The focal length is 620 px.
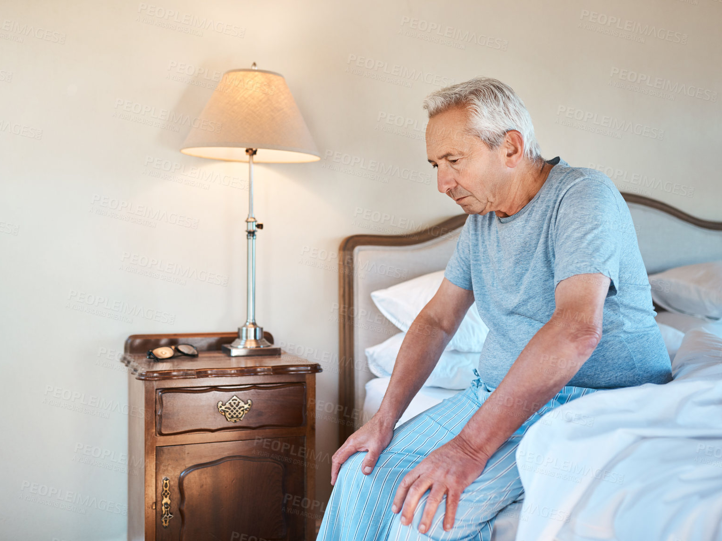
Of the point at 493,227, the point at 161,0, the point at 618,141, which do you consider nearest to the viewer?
the point at 493,227

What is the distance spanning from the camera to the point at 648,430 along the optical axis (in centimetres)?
97

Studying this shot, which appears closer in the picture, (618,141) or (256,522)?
(256,522)

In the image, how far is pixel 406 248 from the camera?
7.48 feet

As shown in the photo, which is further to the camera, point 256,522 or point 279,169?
point 279,169

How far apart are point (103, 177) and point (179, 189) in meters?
0.24

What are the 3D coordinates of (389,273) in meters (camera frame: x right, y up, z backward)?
(0.10, -0.01, -2.24)

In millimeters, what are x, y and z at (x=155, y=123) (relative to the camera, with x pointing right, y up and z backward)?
(-688, 494, -2083)

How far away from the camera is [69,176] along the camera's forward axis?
2007mm

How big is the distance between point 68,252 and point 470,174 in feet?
4.62

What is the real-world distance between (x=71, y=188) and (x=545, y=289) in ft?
5.12

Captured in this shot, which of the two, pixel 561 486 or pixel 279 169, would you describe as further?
pixel 279 169

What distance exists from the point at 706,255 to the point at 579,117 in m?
0.79

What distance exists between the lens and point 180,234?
2121mm

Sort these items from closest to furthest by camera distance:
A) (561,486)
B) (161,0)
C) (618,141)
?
(561,486) < (161,0) < (618,141)

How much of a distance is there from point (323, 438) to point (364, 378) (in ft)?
0.90

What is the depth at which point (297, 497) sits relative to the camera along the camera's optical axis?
179 cm

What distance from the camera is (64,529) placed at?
2.04 meters

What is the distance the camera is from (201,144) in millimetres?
1846

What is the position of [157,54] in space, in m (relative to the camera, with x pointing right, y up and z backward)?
(-0.68, 0.73, -2.09)

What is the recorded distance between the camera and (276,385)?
1.78 metres

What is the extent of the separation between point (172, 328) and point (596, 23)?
2063mm

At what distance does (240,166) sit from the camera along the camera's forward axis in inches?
86.1
